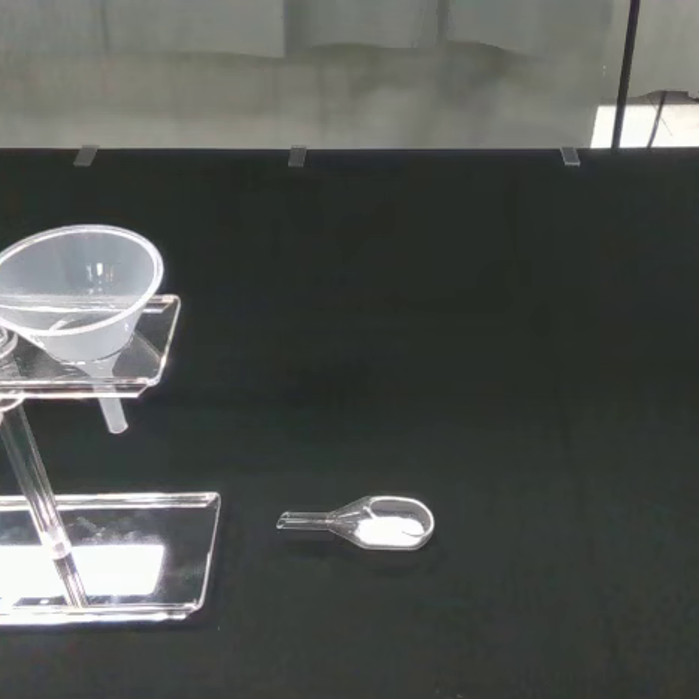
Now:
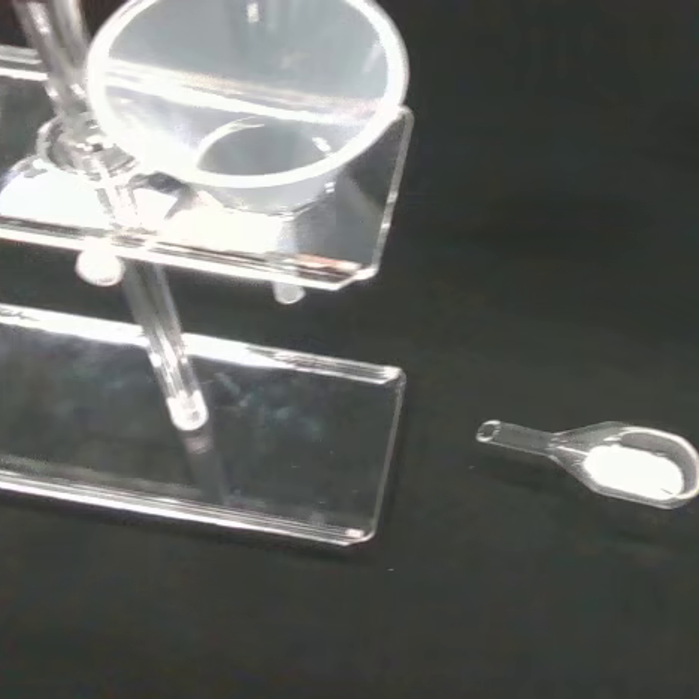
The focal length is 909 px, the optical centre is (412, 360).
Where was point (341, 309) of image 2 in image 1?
[170, 462]
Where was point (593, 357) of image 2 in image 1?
[357, 464]
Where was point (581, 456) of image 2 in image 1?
[353, 527]
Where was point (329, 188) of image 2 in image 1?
[129, 342]
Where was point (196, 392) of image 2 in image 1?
[60, 527]
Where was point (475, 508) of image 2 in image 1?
[279, 575]
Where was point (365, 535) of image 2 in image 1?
[196, 605]
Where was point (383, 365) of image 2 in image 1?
[204, 492]
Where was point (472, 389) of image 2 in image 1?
[271, 498]
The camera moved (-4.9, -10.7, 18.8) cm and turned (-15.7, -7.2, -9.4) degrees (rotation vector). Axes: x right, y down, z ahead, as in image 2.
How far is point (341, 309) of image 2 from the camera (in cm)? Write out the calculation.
Match in image 1: (170, 462)
Lens distortion: small
Corrected for the turn = (170, 462) rotated by (15.7, 7.2, 9.4) degrees = (294, 181)
Parallax in y = 181 - 309 = -128 px
Pixels from centre = 181 - 360 = -179 px
Depth = (focal length * move down - pixels from centre * move ahead) / parallax = (909 * (-10.7) - (-179) * 18.8) / (-128) = (-9726.3 - (-3365.2)) / (-128) = -6361.1 / (-128) = 49.7 cm
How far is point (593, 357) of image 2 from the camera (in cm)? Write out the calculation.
Match in image 1: (357, 464)
Lens distortion: small
Corrected for the turn = (357, 464) rotated by (15.7, 7.2, 9.4) degrees = (476, 213)
Parallax in y = 213 - 357 = -144 px
Pixels from centre = 213 - 360 = -147 px
Depth = (focal length * move down - pixels from centre * move ahead) / parallax = (909 * (-10.7) - (-147) * 18.8) / (-144) = (-9726.3 - (-2763.6)) / (-144) = -6962.7 / (-144) = 48.4 cm
